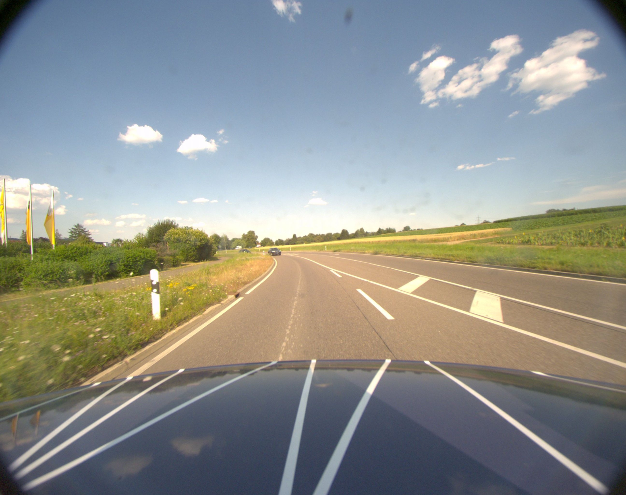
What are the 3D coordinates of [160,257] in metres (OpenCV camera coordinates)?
(-13.03, 0.63, 18.58)

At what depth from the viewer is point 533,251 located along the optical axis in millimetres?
12770

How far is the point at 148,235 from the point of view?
55.5 m

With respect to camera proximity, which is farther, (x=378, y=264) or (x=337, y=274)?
(x=378, y=264)

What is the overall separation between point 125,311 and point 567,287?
12042 mm

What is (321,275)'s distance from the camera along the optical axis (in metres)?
12.0

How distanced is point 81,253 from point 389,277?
16.1 meters

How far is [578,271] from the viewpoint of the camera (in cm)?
764

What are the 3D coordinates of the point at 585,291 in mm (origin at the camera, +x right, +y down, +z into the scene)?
(7678, 1169, 6217)

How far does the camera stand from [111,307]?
5.02 meters

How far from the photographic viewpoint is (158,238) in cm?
5146

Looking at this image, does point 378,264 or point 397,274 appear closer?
point 397,274

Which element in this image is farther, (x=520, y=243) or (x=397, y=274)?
(x=520, y=243)

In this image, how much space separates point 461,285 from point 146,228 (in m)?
67.8

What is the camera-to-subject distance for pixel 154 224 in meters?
57.2

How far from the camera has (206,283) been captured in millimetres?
8655

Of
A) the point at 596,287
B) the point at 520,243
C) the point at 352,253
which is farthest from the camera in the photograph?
the point at 352,253

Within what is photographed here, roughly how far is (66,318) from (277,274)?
1002 cm

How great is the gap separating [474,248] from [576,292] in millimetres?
11641

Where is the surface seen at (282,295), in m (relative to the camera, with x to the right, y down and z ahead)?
(-1.09, 1.57, 7.60)

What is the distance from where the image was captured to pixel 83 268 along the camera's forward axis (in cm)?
1134

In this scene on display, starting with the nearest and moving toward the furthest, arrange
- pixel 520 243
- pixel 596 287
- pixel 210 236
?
pixel 596 287 < pixel 520 243 < pixel 210 236

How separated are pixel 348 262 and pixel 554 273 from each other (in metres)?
12.3
